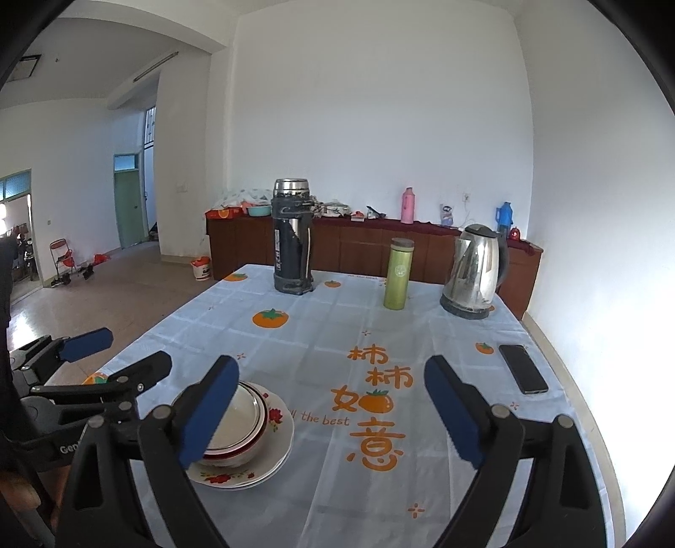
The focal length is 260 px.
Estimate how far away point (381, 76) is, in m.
2.01
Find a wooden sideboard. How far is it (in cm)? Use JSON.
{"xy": [348, 246], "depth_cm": 241.8}
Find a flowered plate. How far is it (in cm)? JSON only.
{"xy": [277, 440], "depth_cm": 27.8}
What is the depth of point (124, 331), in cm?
184.1
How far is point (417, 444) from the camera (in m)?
0.30
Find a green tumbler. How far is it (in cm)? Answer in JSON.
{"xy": [401, 246], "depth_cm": 62.3}
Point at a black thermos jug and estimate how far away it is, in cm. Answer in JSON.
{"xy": [291, 204], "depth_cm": 66.0}
